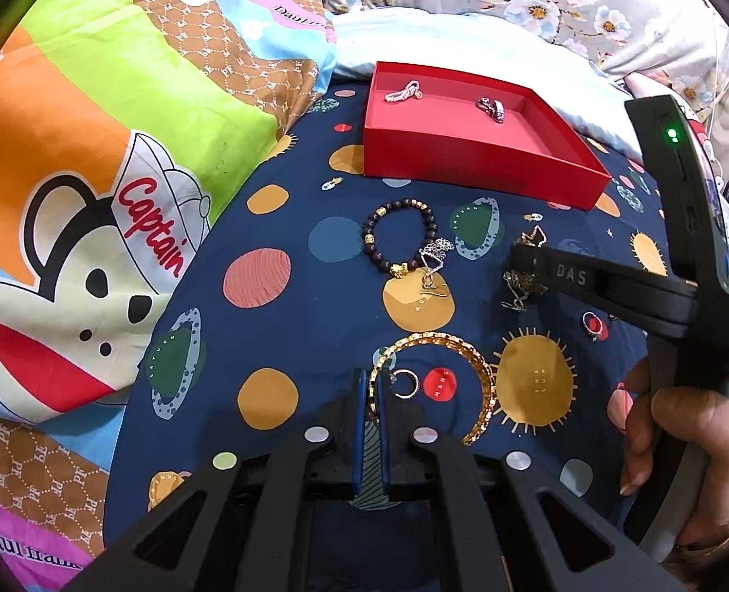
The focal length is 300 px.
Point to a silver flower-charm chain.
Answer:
(433, 265)

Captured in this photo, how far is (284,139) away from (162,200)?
171 millimetres

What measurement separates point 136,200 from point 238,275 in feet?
0.30

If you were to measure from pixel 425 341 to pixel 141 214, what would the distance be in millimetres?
199

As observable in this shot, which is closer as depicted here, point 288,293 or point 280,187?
point 288,293

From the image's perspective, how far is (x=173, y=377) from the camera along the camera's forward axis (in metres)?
0.15

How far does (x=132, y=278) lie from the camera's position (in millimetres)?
166

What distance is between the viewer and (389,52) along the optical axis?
37.9cm

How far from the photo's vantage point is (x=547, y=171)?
21.5cm

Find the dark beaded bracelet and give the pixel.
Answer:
(401, 236)

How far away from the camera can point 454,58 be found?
0.40 metres

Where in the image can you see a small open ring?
[406,384]

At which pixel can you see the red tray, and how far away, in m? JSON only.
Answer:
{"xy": [468, 163], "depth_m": 0.223}

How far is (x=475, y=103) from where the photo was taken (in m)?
0.36

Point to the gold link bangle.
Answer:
(449, 372)

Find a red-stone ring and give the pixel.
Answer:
(592, 324)

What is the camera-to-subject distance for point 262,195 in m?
0.24

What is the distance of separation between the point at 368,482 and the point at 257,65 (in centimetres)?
45.4

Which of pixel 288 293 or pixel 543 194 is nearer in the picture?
pixel 288 293

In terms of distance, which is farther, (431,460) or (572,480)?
(572,480)

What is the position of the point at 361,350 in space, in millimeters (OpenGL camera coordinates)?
(-2, -31, -169)

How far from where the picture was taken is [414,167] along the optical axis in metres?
0.23

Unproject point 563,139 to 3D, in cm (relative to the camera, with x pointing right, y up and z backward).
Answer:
(24.4, 19.5, -27.2)
